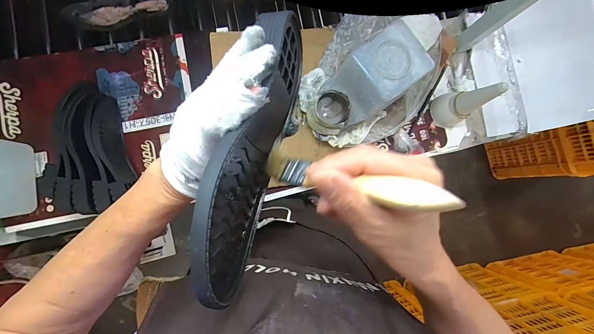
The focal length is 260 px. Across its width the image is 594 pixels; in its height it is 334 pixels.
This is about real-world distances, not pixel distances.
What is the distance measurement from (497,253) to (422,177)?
62.71 inches

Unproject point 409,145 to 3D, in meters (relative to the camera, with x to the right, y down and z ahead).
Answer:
(0.229, -0.044, 0.532)

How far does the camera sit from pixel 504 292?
1.048 m

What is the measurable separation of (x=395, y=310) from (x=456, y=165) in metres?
1.498

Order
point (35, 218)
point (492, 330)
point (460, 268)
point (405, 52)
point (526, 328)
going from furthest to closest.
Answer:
point (460, 268), point (526, 328), point (35, 218), point (405, 52), point (492, 330)

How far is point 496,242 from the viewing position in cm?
134.2

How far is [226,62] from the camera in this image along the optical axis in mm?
184

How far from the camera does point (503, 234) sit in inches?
52.03

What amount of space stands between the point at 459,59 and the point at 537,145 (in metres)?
0.913

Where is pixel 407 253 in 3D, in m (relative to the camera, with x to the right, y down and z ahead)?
(0.073, 0.057, 0.173)

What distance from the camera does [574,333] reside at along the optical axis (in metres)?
0.759

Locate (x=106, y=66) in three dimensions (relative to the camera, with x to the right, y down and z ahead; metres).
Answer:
(-0.386, -0.204, 0.529)

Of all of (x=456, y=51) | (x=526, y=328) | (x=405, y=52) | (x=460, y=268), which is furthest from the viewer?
(x=460, y=268)

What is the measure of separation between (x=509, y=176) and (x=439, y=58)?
118.1 centimetres

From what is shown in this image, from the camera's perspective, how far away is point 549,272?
1.188 metres

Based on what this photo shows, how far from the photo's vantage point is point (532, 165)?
3.954ft

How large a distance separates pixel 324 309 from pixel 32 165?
0.610 metres

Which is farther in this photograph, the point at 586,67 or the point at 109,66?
the point at 586,67

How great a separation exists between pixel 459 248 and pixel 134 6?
5.770 feet

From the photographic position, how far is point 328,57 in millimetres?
529

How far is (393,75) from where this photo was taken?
1.349 ft

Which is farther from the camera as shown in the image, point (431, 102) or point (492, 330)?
point (431, 102)

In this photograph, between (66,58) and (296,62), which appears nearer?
(296,62)
